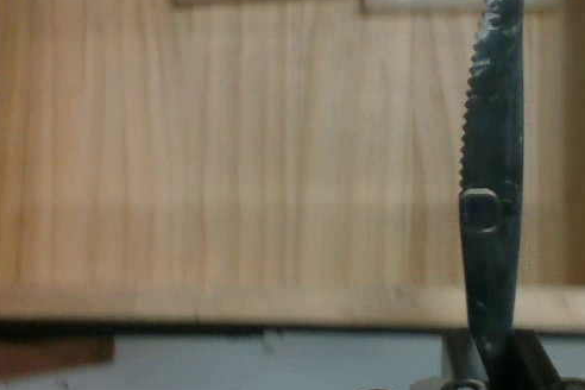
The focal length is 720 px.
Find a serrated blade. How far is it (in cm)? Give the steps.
Pixel: (497, 100)
Opposite edges: (461, 178), (522, 180)
Apparent size = √((522 − 461)² + (180 − 178)²) = 61 px
Real size ≈ 1.4 cm
Distance = focal length × real size / apparent size = 720 × 1.4 / 61 = 16.5 cm
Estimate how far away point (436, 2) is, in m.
0.393
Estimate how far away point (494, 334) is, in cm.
17.5
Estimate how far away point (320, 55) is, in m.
0.408
